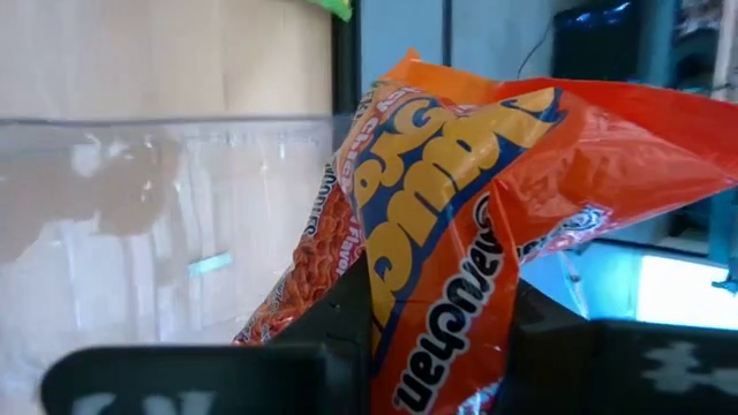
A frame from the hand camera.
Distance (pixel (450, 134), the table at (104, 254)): 23.8 cm
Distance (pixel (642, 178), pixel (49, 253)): 27.8 cm
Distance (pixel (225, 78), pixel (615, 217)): 26.5 cm
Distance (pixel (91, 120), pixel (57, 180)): 4.0 cm
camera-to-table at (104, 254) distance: 23.1 cm
